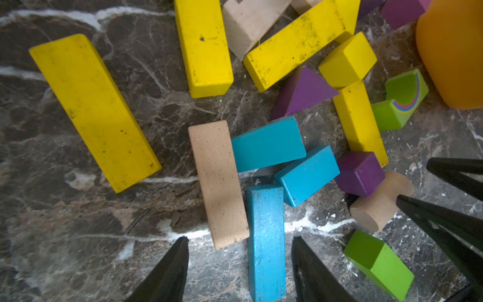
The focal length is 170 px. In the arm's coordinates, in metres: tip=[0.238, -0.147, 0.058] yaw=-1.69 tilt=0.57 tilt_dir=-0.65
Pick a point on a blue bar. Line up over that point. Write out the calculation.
Blue bar: at (267, 285)
Where the gripper would land: (225, 222)
Offset right in the picture ≈ 0.037 m
Offset up in the picture ≈ -0.054 m
Picture right, in the arm's axes = (cos(yaw), sin(yaw)) = (cos(-1.69), sin(-1.69)) = (-0.119, -0.993)
Picture up, in the arm's axes = (-sin(yaw), cos(yaw)) = (0.993, -0.119)
Move = offset right · picture right + offset up · picture up = 0.037 · (-0.119, -0.993) + (-0.054) · (0.993, -0.119) = (-0.058, -0.030) m
Target = tip + move = (0.238, -0.147) + (-0.058, -0.030) = (0.180, -0.177) m
Length of the move = √((-0.058)² + (-0.030)²) = 0.065 m
Lined up before the move (within 0.02 m)? 0.065 ≥ 0.02, so no
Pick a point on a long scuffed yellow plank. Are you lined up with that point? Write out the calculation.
Long scuffed yellow plank: at (68, 60)
Where the gripper would land: (225, 222)
Offset right in the picture ≈ -0.095 m
Offset up in the picture ≈ 0.100 m
Picture right, in the arm's axes = (cos(yaw), sin(yaw)) = (cos(-1.69), sin(-1.69)) = (-0.119, -0.993)
Picture up, in the arm's axes = (-sin(yaw), cos(yaw)) = (0.993, -0.119)
Move = offset right · picture right + offset up · picture up = -0.095 · (-0.119, -0.993) + 0.100 · (0.993, -0.119) = (0.111, 0.082) m
Target = tip + move = (0.238, -0.147) + (0.111, 0.082) = (0.349, -0.065) m
Length of the move = √(0.111² + 0.082²) = 0.138 m
Lined up (within 0.02 m)? 0.138 ≥ 0.02, so no
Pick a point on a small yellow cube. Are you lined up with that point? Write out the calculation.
Small yellow cube: at (351, 60)
Where the gripper would land: (225, 222)
Offset right in the picture ≈ 0.108 m
Offset up in the picture ≈ 0.124 m
Picture right, in the arm's axes = (cos(yaw), sin(yaw)) = (cos(-1.69), sin(-1.69)) = (-0.119, -0.993)
Picture up, in the arm's axes = (-sin(yaw), cos(yaw)) = (0.993, -0.119)
Move = offset right · picture right + offset up · picture up = 0.108 · (-0.119, -0.993) + 0.124 · (0.993, -0.119) = (0.110, -0.122) m
Target = tip + move = (0.238, -0.147) + (0.110, -0.122) = (0.348, -0.269) m
Length of the move = √(0.110² + (-0.122)²) = 0.164 m
Lined up (within 0.02 m)? 0.164 ≥ 0.02, so no
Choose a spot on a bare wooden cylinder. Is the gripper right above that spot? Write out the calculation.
Bare wooden cylinder: at (373, 210)
Where the gripper would land: (225, 222)
Offset right in the picture ≈ 0.142 m
Offset up in the picture ≈ -0.002 m
Picture right, in the arm's axes = (cos(yaw), sin(yaw)) = (cos(-1.69), sin(-1.69)) = (-0.119, -0.993)
Picture up, in the arm's axes = (-sin(yaw), cos(yaw)) = (0.993, -0.119)
Move = offset right · picture right + offset up · picture up = 0.142 · (-0.119, -0.993) + (-0.002) · (0.993, -0.119) = (-0.019, -0.141) m
Target = tip + move = (0.238, -0.147) + (-0.019, -0.141) = (0.219, -0.288) m
Length of the move = √((-0.019)² + (-0.141)²) = 0.142 m
Lined up (within 0.02 m)? 0.142 ≥ 0.02, so no
